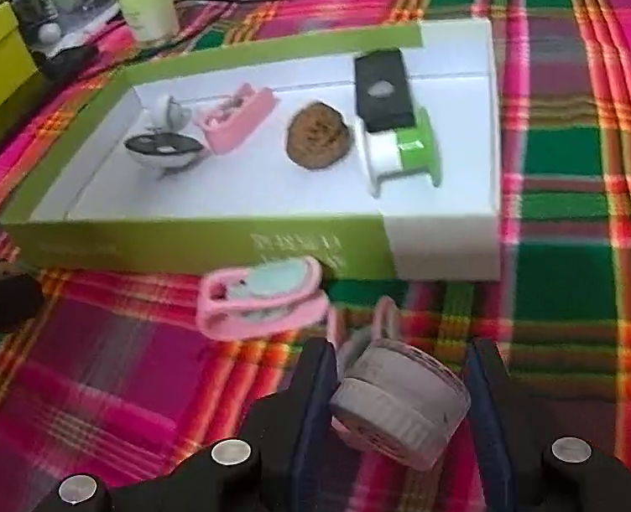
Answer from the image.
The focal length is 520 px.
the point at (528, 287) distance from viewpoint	17.3 centimeters
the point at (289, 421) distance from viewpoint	9.1 centimeters
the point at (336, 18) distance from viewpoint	37.3 centimeters
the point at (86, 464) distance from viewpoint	17.4 centimeters
